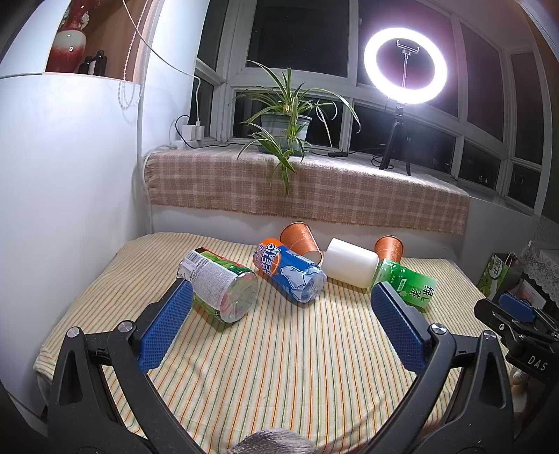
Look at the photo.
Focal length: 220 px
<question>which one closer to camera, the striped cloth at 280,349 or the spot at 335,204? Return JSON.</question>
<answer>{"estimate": "striped cloth at 280,349"}</answer>
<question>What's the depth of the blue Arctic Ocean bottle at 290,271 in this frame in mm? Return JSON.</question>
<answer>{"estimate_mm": 320}</answer>
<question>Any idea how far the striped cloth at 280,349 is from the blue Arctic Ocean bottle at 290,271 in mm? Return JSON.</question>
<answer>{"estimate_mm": 120}</answer>
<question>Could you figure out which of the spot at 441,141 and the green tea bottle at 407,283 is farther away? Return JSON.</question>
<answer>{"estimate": "spot at 441,141"}</answer>
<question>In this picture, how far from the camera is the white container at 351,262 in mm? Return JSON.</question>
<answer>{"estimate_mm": 360}</answer>
